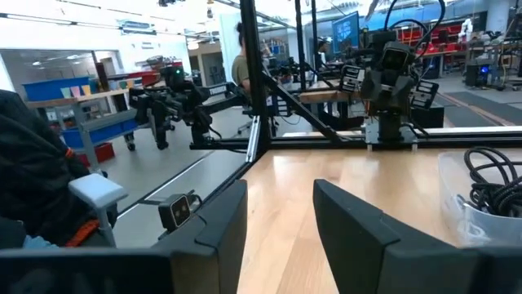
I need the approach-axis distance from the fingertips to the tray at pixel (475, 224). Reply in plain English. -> The remaining forward travel before the fingers are even with the tray at pixel (475, 224) is 14.5 centimeters.
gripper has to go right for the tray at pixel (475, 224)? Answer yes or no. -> yes
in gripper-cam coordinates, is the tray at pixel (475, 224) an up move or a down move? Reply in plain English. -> Pointing the TCP at the tray at pixel (475, 224) means moving it in the image down.
